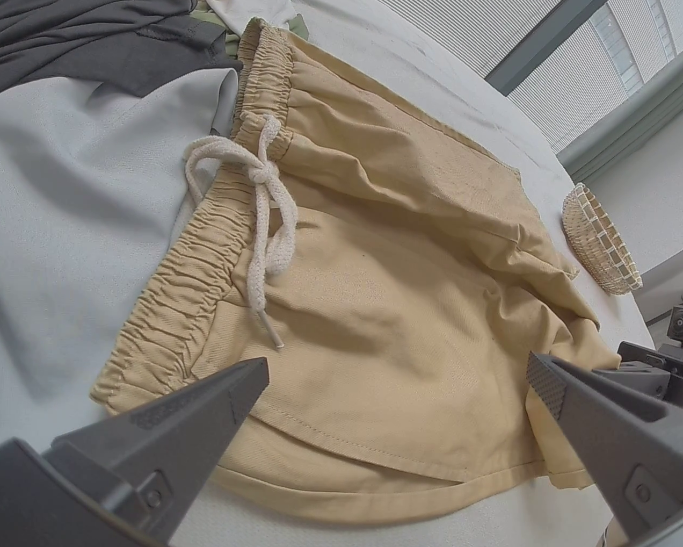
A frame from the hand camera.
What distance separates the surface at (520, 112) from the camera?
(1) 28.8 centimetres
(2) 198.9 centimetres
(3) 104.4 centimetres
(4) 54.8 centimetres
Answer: (3) 104.4 centimetres
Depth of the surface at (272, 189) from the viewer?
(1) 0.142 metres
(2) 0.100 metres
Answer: (1) 0.142 metres
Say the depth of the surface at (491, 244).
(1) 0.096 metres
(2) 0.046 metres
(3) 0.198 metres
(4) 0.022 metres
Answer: (3) 0.198 metres
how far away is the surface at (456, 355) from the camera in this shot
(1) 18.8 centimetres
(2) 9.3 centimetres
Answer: (1) 18.8 centimetres
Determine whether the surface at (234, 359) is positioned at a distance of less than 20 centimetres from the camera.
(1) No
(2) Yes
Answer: (2) Yes
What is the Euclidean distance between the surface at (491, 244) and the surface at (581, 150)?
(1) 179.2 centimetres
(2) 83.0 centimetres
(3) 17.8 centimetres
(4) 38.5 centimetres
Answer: (1) 179.2 centimetres
